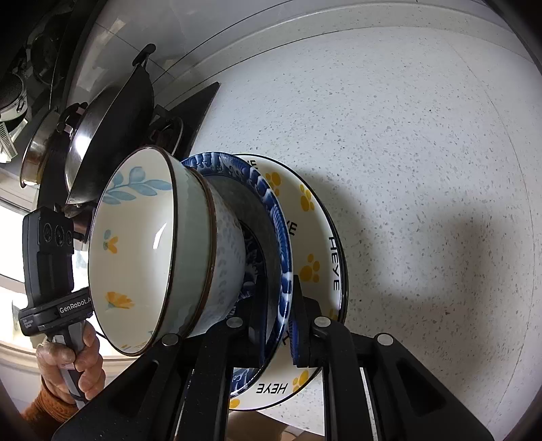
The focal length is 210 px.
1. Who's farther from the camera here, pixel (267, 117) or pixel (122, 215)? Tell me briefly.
Of pixel (267, 117) and pixel (122, 215), the one with the larger depth is pixel (267, 117).
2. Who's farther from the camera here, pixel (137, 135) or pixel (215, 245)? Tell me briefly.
Of pixel (137, 135) and pixel (215, 245), the one with the larger depth is pixel (137, 135).
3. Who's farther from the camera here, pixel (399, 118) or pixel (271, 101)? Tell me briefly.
Of pixel (399, 118) and pixel (271, 101), the one with the larger depth is pixel (271, 101).
